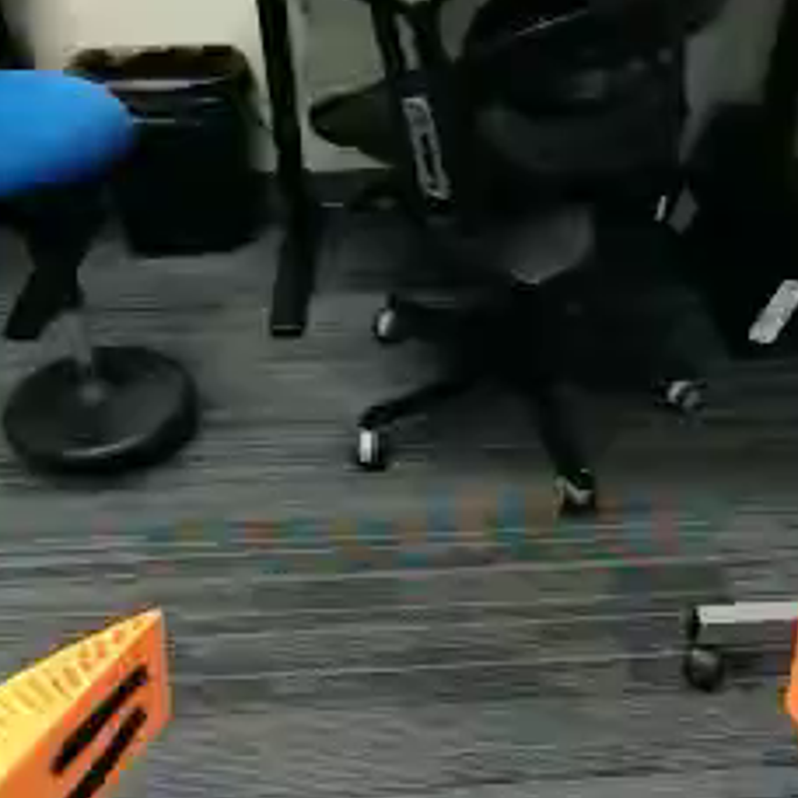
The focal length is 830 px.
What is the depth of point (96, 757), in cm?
16.1
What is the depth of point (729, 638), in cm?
111.5
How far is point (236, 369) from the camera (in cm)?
164.9
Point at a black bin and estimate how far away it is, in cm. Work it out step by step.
Pixel: (187, 155)
Endpoints: (162, 46), (184, 255)
Apparent size = √((184 − 162)² + (255 − 46)²) = 210 px
Physical size ≈ 45.8 cm
Depth = focal length × physical size ÷ apparent size = 830 × 45.8 ÷ 210 = 181.0 cm
